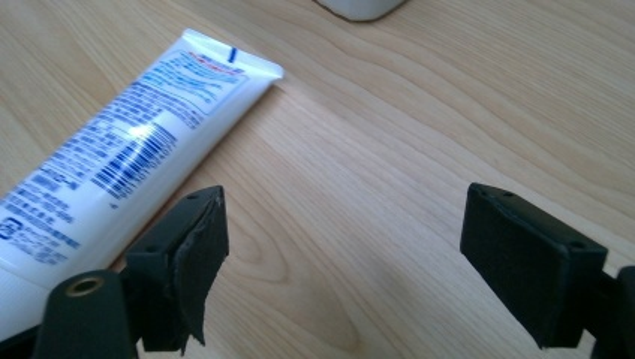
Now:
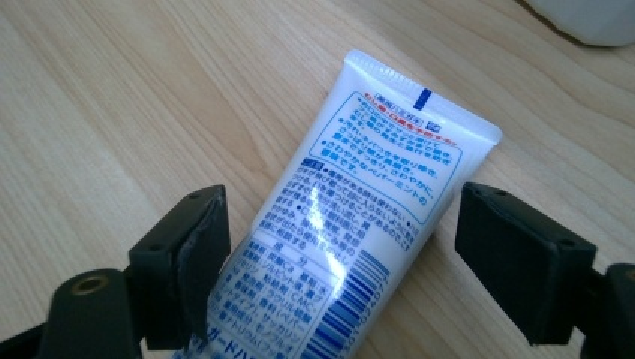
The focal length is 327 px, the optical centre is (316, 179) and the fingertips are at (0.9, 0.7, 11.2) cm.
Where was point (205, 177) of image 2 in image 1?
[75, 115]
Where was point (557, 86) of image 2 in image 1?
[334, 45]
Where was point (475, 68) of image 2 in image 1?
[279, 39]
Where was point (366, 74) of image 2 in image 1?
[195, 43]
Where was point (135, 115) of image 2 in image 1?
[29, 84]
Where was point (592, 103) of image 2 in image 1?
[356, 54]
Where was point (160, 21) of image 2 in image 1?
[56, 24]
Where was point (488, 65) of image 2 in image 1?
[288, 36]
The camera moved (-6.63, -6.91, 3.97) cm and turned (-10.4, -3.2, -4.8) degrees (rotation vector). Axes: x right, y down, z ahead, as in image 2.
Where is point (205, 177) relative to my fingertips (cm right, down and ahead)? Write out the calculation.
Same point in image 1: (75, 115)
Lens distortion: small
Corrected for the turn = (75, 115) rotated by (10.4, 3.2, 4.8) degrees = (98, 34)
Disparity in y = 34 - 177 = -143 px
Pixels from centre = 34 - 179 = -145 px
Depth = (focal length × move down - pixels from centre × move ahead) / disparity = (327 × (-6.91) - (-145) × 3.97) / (-143) = (-2259.57 - (-575.65)) / (-143) = -1683.92 / (-143) = 11.8 cm
Right of the camera = (x - centre x) × depth / focal length = (205 - 316) × 11.8 / 327 = -4.0 cm
Down from the camera = (y - centre y) × depth / focal length = (177 - 179) × 11.8 / 327 = -0.1 cm
From the fingertips = (right, down, depth) - fingertips = (-4.0, -0.1, 11.8) - (0.9, 0.7, 11.2) = (-4.9, -0.8, 0.6) cm
Between the fingers? maybe
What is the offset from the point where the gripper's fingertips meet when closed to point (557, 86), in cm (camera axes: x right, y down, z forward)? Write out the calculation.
Same point in image 1: (334, 45)
Lens distortion: small
Corrected for the turn = (334, 45) rotated by (10.4, 3.2, 4.8) degrees = (370, -29)
Disparity in x = 370 - 557 = -187 px
Pixels from centre = 370 - 316 = 54 px
Depth = (focal length × move right - pixels from centre × move ahead) / disparity = (327 × (-6.63) - 54 × 3.97) / (-187) = (-2168.01 - 214.38) / (-187) = -2382.39 / (-187) = 12.7 cm
Right of the camera ≈ 9.5 cm
Down from the camera ≈ -3.7 cm
From the fingertips = (right, down, depth) - fingertips = (9.5, -3.7, 12.7) - (0.9, 0.7, 11.2) = (8.6, -4.4, 1.5) cm
Between the fingers? no
